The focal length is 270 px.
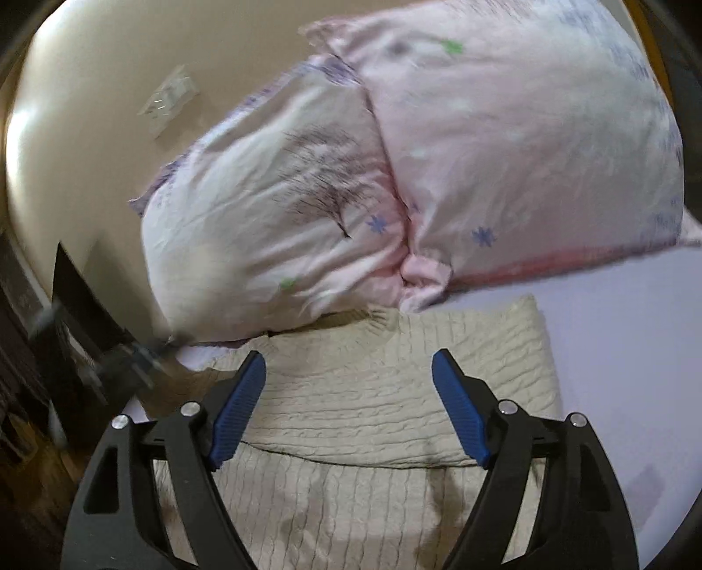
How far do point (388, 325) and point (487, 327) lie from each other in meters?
0.115

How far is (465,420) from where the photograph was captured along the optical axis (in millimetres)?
78

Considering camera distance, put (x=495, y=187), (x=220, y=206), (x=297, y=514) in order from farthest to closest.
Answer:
1. (x=220, y=206)
2. (x=495, y=187)
3. (x=297, y=514)

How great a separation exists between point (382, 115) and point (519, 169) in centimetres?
17.4

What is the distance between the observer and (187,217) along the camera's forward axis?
13.94 inches

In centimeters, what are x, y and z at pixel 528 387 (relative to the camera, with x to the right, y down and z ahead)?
(14.6, 8.1, 17.9)

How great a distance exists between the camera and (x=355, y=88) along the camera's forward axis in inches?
11.23

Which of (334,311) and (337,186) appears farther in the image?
(334,311)

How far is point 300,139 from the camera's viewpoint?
0.950 ft

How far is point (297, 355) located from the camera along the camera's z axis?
0.345m

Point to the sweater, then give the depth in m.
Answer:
[395,395], 0.240 m

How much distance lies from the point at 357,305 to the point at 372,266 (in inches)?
2.08

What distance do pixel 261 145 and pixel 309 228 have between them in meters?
0.128

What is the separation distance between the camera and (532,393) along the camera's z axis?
0.569 feet

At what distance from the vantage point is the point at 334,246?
0.332 metres

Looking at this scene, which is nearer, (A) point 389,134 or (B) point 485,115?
(B) point 485,115

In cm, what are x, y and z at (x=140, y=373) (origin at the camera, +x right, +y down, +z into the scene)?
(-18.6, 7.3, 17.7)

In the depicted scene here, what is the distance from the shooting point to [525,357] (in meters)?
0.197
